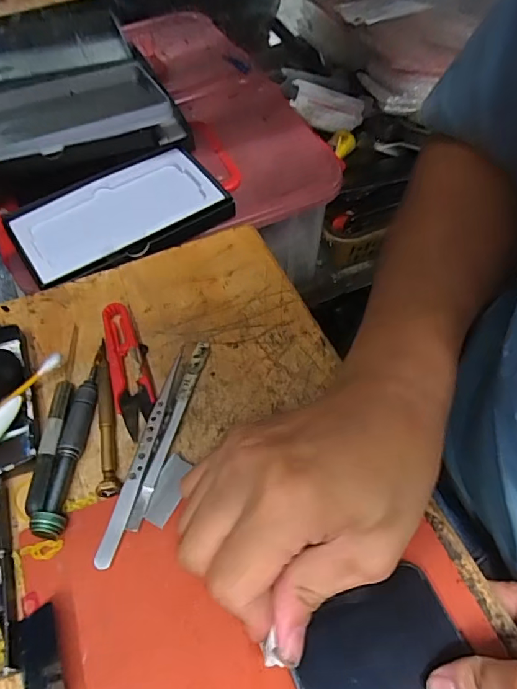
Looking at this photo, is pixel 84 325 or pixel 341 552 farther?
pixel 84 325

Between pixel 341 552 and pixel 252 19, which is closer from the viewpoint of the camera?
pixel 341 552

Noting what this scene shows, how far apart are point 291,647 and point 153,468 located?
0.382 feet

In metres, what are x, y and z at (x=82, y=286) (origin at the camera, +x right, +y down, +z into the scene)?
(-0.130, -0.041, 0.351)

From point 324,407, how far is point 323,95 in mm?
480

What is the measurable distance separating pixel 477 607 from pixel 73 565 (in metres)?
0.200

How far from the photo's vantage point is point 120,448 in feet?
0.915

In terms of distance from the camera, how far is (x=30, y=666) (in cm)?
20.7

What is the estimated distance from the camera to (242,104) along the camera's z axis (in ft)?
1.723

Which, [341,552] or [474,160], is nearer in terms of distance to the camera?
[341,552]

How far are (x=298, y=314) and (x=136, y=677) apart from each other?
233 millimetres

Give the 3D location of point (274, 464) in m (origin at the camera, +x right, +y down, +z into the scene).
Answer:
(0.006, 0.047, 0.183)

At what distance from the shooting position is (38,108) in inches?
18.35

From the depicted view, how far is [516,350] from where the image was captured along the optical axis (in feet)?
0.955

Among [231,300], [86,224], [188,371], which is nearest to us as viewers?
[188,371]

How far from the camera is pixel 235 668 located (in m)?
0.205

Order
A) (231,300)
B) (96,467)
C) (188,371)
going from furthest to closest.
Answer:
(231,300) → (188,371) → (96,467)

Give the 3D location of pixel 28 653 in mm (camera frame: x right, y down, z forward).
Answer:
(-110, 147, 210)

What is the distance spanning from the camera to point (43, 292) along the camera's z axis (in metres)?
0.349

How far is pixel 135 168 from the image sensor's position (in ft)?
1.456

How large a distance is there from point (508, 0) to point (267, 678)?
355mm

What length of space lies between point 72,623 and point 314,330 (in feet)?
0.728

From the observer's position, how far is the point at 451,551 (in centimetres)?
24.2
